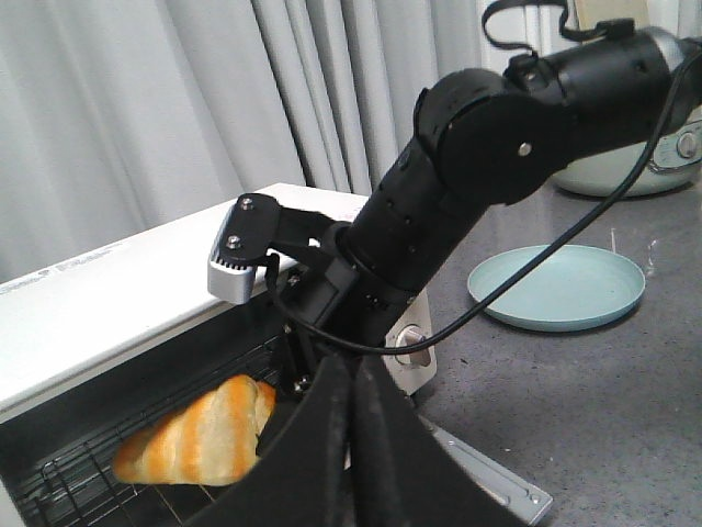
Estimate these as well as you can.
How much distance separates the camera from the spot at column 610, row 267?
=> 650 millimetres.
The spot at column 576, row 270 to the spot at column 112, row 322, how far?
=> 533 millimetres.
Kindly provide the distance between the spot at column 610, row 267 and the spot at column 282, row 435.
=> 653 millimetres.
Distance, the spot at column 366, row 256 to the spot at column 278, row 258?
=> 54 millimetres.
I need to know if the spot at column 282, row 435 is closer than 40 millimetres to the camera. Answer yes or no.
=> No.
